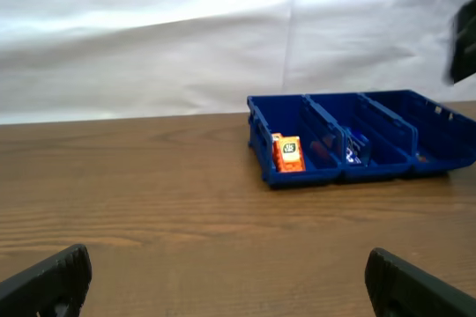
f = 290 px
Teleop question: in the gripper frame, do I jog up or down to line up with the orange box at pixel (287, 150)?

Down.

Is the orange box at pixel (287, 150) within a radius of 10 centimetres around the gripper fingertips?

Nope.

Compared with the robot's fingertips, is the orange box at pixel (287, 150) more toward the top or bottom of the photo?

Top.

